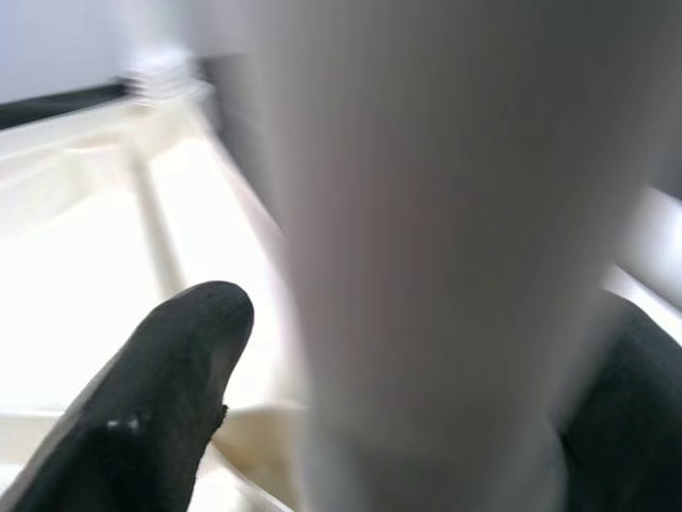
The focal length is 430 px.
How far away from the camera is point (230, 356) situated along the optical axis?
81 millimetres

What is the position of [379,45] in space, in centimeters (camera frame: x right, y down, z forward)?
(0.5, -2.9, 6.2)

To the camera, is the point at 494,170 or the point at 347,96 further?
the point at 347,96

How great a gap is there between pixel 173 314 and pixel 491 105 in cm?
5.9

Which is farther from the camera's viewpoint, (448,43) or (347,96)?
(347,96)

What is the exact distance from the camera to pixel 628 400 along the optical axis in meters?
0.063

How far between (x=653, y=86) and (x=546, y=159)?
14 mm

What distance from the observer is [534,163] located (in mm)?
50

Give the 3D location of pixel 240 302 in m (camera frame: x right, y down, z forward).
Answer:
(-0.020, 0.011, 0.085)

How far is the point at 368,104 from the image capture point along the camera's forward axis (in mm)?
67

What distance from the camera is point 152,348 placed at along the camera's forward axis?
0.065m

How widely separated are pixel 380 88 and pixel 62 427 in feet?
0.213

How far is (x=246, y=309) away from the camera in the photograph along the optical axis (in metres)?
0.085

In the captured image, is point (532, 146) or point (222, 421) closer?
point (532, 146)

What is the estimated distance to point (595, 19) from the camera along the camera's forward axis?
4.4cm

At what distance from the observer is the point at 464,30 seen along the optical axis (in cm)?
4.9

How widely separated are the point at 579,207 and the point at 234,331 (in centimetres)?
6.1

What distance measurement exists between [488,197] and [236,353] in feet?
0.186

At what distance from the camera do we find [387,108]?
0.061 meters

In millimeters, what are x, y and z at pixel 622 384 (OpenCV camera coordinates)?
(42, 20, 64)
